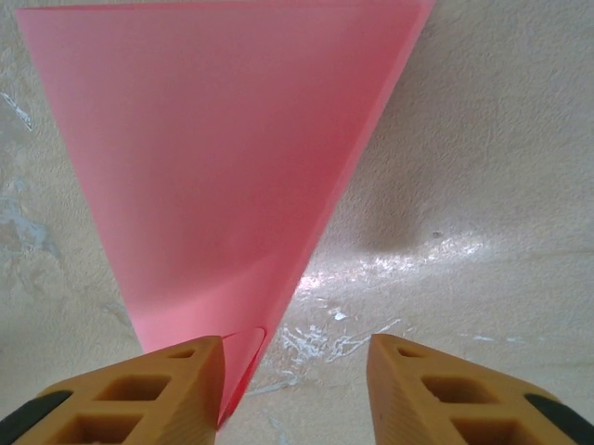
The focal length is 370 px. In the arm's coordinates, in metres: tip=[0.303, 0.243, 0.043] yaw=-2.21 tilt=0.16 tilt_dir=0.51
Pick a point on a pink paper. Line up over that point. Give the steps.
Pink paper: pixel (215, 120)
Spot straight below the gripper: (311, 284)
Error right in the image ~ -0.027 m
Error up in the image ~ 0.053 m
Image right, in the arm's axes = (cos(yaw), sin(yaw)) = (cos(-2.21), sin(-2.21)) = (-0.597, -0.803)
Image up, in the arm's axes = (-sin(yaw), cos(yaw)) = (0.803, -0.597)
Move = error right * image right + error up * image up = -0.027 * (-0.597, -0.803) + 0.053 * (0.803, -0.597) = (0.059, -0.010) m
Goal = tip + move = (0.303, 0.243) + (0.059, -0.010) = (0.362, 0.233) m
Distance to move = sqrt(0.059**2 + (-0.010)**2) = 0.060 m
Lined up before the move (within 0.02 m)? 0.060 >= 0.02, so no
